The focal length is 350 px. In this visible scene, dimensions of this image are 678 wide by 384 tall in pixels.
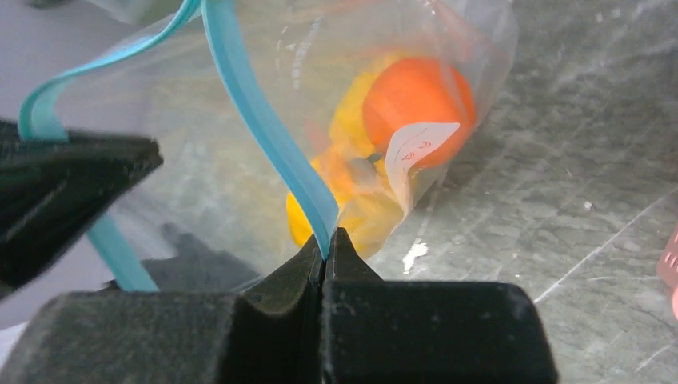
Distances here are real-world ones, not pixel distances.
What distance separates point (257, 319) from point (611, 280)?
0.316 m

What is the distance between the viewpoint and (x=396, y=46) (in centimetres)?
34.4

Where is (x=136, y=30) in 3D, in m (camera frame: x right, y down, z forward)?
(-0.324, -0.247, 0.532)

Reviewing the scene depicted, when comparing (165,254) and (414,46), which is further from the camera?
(165,254)

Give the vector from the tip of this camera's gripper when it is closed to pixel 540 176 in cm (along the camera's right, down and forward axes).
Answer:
(16.8, -3.0, 13.8)

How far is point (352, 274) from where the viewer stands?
0.294 feet

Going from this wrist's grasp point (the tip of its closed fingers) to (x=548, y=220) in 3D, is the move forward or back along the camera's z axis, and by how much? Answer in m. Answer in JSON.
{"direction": "forward", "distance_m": 0.136}

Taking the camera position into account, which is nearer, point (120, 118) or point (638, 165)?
point (638, 165)

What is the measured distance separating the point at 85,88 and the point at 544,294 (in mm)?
650

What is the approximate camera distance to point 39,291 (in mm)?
577

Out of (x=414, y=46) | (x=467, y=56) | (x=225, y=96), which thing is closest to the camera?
(x=467, y=56)

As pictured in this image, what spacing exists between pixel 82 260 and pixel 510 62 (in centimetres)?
70.5

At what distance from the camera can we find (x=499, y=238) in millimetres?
305

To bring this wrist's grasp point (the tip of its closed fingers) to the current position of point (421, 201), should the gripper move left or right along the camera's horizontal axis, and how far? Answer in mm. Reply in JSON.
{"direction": "right", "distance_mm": 81}

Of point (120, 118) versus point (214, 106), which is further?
point (120, 118)

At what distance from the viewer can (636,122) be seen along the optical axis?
25.4 centimetres

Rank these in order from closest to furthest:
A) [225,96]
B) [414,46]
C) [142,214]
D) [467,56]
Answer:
[467,56] < [414,46] < [225,96] < [142,214]

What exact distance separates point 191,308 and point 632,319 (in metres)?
0.334

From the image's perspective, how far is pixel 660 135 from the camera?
24.7 centimetres

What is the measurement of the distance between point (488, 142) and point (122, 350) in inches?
12.56

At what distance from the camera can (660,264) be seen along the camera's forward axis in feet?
0.805

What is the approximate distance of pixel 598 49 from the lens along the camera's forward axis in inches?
10.42

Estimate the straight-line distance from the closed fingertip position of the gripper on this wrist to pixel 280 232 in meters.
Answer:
0.299

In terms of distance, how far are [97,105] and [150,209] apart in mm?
181

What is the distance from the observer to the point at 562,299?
28.1 cm

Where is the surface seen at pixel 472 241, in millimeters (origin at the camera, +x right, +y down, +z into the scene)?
(116, 46, 317)

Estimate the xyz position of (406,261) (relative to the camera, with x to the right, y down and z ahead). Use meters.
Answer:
(0.062, 0.071, 0.350)
